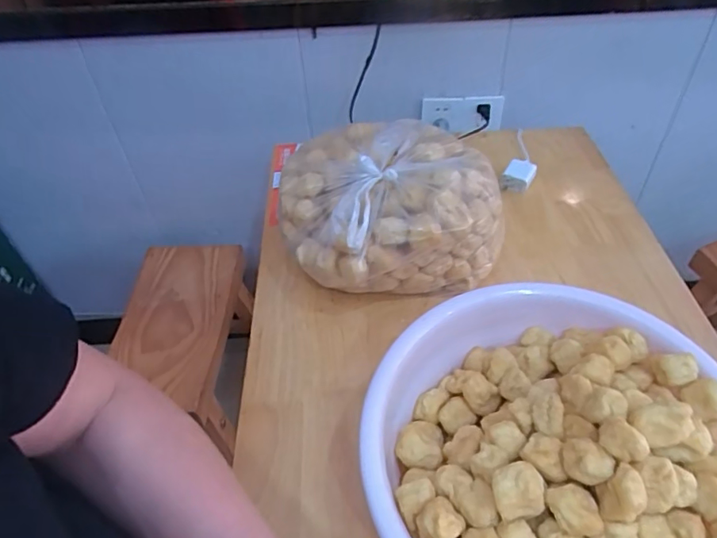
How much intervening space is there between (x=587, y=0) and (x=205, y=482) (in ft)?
4.009

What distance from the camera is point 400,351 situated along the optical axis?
513mm

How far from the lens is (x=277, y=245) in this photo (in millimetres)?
795

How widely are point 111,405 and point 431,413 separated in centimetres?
31.7

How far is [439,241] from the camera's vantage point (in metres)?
0.635

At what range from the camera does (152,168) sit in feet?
4.034

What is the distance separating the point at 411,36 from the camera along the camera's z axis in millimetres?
1045

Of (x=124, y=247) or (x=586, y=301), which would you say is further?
(x=124, y=247)

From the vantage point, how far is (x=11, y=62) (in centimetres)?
105.4

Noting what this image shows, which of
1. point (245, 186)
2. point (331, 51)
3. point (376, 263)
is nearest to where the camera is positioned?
point (376, 263)

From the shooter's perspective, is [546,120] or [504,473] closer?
[504,473]

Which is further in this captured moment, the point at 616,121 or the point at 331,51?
the point at 616,121

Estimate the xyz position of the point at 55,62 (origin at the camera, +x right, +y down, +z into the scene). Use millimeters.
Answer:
(-583, -400, 1050)

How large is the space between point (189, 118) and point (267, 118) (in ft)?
0.548

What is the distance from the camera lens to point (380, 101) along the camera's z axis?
1.122m

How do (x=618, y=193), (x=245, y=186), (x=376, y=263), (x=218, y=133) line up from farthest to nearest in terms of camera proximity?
(x=245, y=186), (x=218, y=133), (x=618, y=193), (x=376, y=263)

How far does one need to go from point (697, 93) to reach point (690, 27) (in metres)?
0.178

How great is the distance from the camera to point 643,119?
1.300m

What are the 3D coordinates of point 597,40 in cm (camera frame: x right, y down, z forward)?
(54.9, -52.4, 116.6)

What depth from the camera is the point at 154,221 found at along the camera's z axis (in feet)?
4.315

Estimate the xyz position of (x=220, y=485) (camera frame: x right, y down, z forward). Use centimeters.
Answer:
(-8.1, 12.8, 31.5)

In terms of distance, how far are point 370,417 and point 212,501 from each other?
0.180 m

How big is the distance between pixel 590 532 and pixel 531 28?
1062 mm
